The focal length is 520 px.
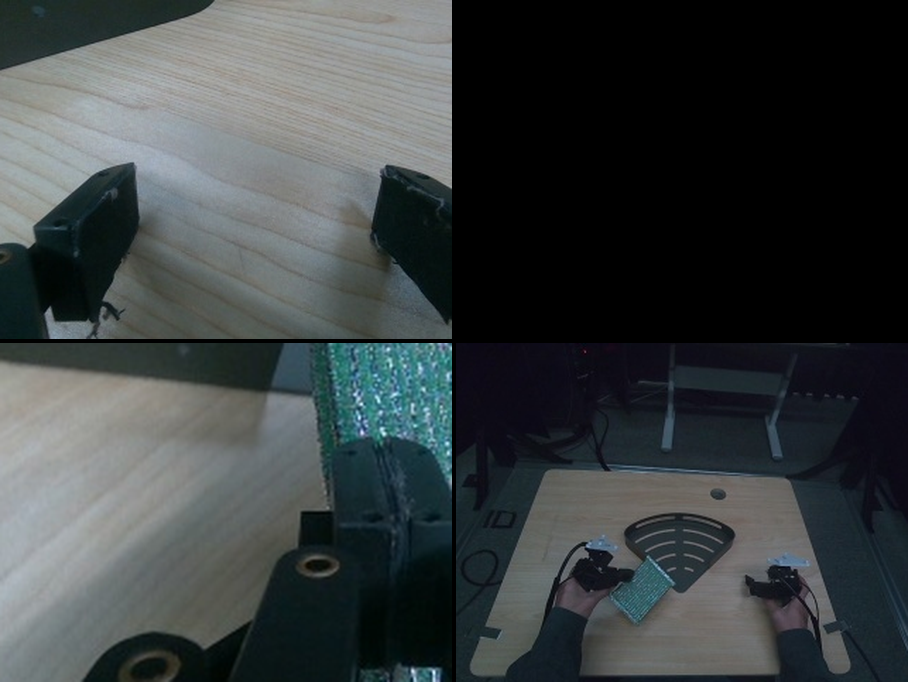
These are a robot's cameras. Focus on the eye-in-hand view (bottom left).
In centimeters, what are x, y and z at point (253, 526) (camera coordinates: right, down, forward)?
(1.0, 0.5, 18.2)

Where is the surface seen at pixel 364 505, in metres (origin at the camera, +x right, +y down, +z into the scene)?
(0.023, -0.001, 0.084)

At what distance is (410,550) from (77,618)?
0.12 metres

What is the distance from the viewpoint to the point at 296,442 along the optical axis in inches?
7.63

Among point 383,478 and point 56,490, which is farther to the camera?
point 56,490

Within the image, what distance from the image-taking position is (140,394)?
19.5 cm

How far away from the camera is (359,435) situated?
12.5 centimetres

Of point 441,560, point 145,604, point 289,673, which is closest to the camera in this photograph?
point 289,673

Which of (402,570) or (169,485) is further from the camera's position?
(169,485)

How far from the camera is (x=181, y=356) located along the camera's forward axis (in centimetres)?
18.1

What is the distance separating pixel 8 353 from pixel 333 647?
0.17 metres

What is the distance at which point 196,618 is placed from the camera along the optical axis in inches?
6.73

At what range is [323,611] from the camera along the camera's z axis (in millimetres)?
64

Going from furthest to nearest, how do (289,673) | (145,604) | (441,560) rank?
(145,604) → (441,560) → (289,673)

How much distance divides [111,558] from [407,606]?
0.11m

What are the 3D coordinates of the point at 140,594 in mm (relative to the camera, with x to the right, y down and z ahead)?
(-25, 25, 172)

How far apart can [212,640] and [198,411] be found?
0.264 ft

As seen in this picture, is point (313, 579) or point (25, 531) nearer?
point (313, 579)

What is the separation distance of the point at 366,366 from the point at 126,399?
0.09 meters

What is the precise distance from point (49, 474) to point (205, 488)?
5.0cm

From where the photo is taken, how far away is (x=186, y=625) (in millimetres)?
170

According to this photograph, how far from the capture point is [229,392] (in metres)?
0.20

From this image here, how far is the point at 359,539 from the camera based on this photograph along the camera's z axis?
0.261 ft
